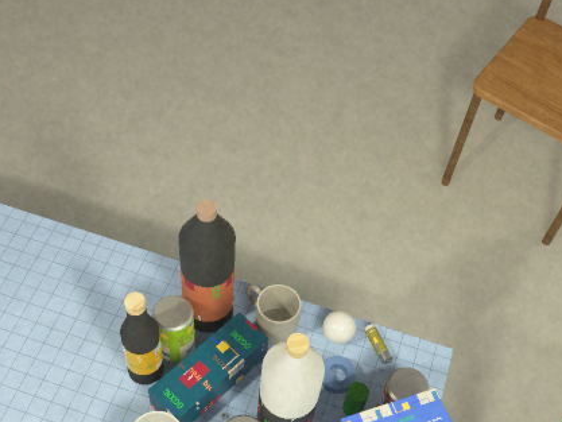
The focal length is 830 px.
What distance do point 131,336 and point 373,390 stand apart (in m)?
0.426

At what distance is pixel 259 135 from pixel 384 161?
439mm

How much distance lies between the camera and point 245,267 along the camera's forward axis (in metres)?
2.540

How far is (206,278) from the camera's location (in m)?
1.285

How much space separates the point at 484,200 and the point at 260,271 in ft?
2.636

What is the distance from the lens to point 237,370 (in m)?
1.341

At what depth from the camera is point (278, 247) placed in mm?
2591

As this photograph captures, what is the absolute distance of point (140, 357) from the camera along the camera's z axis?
128.5 cm

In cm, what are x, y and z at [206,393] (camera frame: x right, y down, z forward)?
(-11.7, 28.8, 129.6)

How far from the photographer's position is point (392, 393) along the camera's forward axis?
1.258m

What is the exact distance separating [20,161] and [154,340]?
1643mm

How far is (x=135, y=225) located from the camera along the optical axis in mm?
2604

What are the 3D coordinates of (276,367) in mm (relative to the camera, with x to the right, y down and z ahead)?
(-6, 213, 1118)

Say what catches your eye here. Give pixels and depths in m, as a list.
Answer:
- can [175,326]: 1.300 m
- bottle [140,341]: 1.250 m

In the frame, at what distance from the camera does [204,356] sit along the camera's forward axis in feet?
4.372
